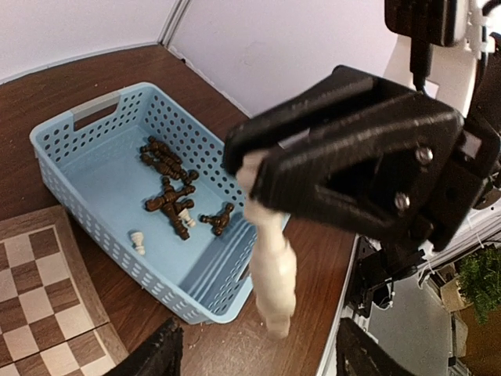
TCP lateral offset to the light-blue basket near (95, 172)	left 23 cm
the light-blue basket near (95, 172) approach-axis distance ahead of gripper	23 cm
